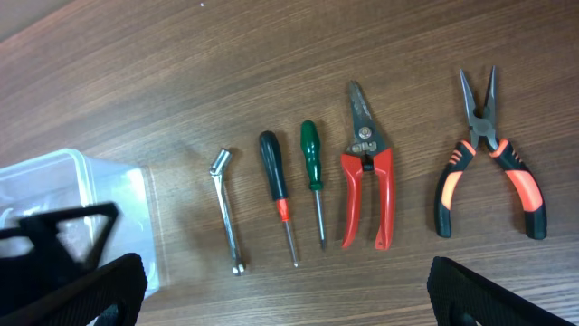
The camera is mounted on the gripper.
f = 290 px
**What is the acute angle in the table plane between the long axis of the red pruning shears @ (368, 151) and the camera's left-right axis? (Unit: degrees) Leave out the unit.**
89

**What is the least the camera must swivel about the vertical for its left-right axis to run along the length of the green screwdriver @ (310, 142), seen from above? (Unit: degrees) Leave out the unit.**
87

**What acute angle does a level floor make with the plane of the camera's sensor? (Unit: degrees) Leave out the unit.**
16

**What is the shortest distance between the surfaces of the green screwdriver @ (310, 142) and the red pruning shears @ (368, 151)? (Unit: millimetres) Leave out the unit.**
20

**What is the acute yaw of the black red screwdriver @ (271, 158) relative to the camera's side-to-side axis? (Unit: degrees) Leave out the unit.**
81

